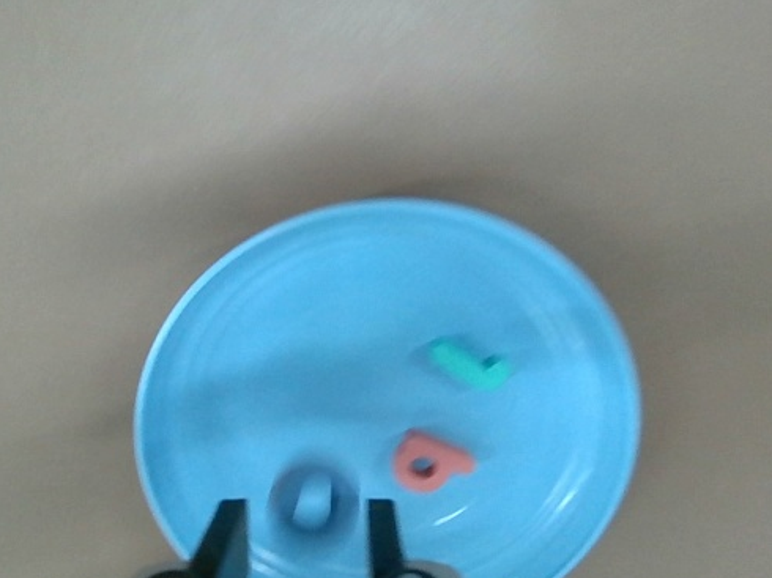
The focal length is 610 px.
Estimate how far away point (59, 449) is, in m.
0.265
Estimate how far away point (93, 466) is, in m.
0.268
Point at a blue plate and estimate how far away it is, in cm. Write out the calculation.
Pixel: (295, 366)
Edges: (142, 483), (624, 341)
Apparent size = sqrt((624 - 142)^2 + (483 - 341)^2) = 502 px
Actual size: about 19.4 cm
Depth = focal length * actual size / apparent size = 610 * 19.4 / 502 = 23.6 cm
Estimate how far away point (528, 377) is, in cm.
24.9
